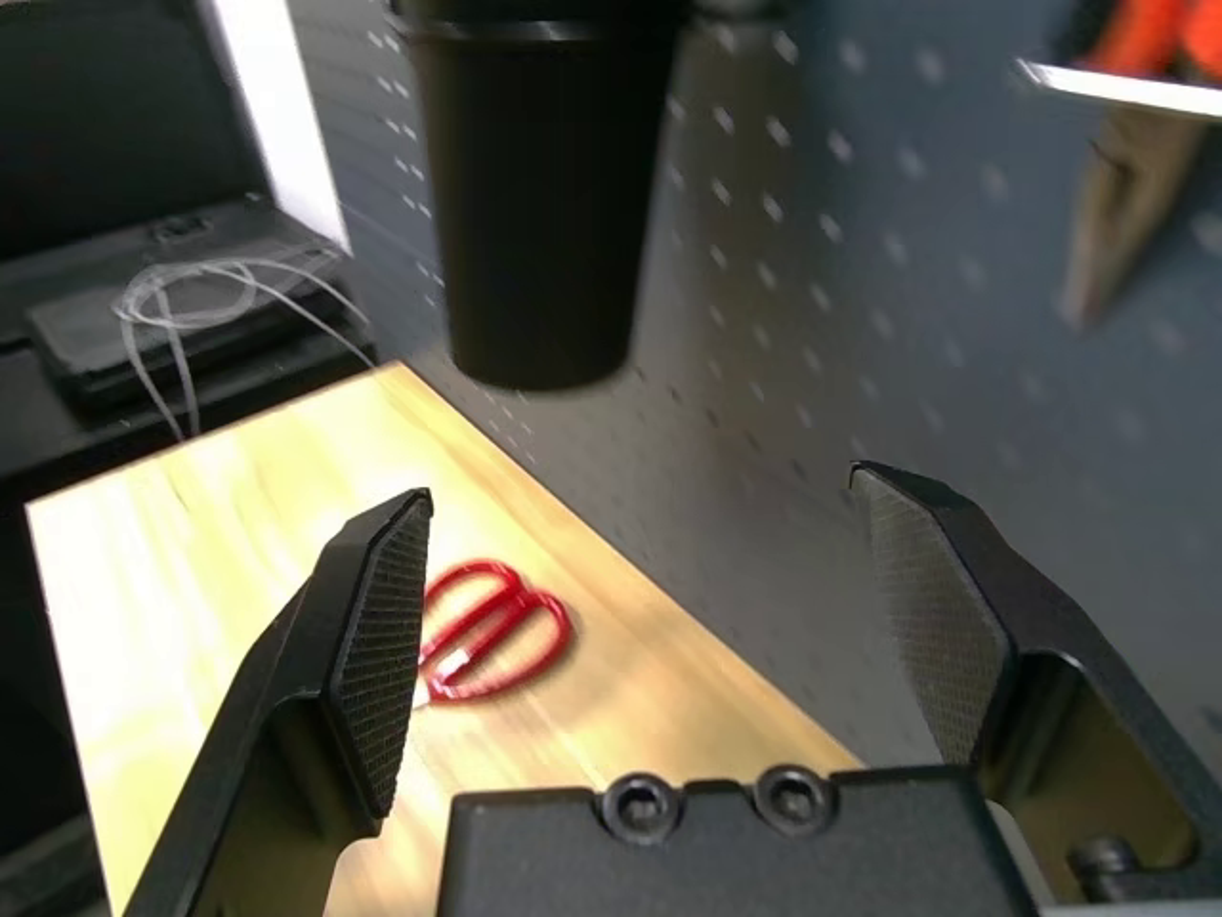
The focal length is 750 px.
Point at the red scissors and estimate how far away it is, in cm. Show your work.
Location: (443, 660)
Edge pixels: (438, 632), (565, 647)
Apparent size = sqrt((565 - 438)^2 + (647 - 632)^2) = 128 px
Physical size ≈ 6.6 cm
Distance = focal length * physical size / apparent size = 750 * 6.6 / 128 = 38.7 cm
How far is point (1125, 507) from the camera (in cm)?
20.3
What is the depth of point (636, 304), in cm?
23.2
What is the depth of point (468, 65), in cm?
17.6
